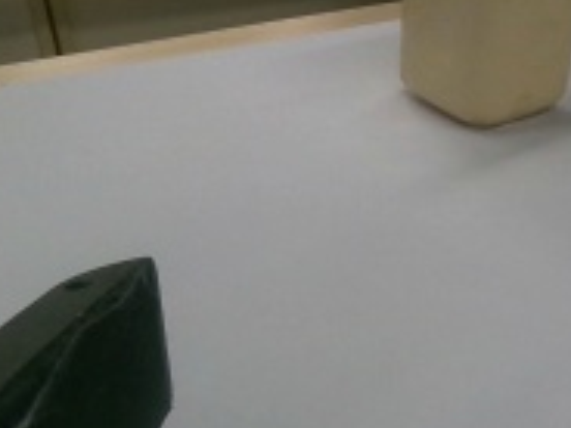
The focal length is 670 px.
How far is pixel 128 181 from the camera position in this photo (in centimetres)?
32.8

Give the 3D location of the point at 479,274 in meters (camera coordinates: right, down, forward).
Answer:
(0.077, 0.024, 0.257)

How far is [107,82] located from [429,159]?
204 mm

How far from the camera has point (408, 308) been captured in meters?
0.243

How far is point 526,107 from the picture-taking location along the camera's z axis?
1.194 feet

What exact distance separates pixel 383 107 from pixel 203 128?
0.103 meters

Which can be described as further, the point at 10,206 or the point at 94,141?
the point at 94,141

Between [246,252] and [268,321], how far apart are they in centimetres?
4.2

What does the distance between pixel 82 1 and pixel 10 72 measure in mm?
1083

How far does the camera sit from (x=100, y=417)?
0.261 feet

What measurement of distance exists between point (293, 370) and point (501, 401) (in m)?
0.068

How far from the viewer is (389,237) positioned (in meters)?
0.282

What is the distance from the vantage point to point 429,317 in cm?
23.8

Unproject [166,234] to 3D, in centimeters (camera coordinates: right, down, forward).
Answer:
(-4.7, 0.9, 29.0)

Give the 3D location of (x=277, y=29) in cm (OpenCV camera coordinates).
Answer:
(-0.3, -15.2, 57.2)

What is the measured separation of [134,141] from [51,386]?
0.300m

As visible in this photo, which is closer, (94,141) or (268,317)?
(268,317)

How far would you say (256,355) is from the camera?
0.227m

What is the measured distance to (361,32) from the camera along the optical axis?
1.650 ft

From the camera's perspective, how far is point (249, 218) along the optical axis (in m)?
0.298

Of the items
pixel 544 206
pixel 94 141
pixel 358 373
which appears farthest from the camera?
pixel 94 141

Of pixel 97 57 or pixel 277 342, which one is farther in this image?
pixel 97 57

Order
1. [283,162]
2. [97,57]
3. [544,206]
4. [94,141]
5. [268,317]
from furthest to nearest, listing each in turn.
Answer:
[97,57], [94,141], [283,162], [544,206], [268,317]
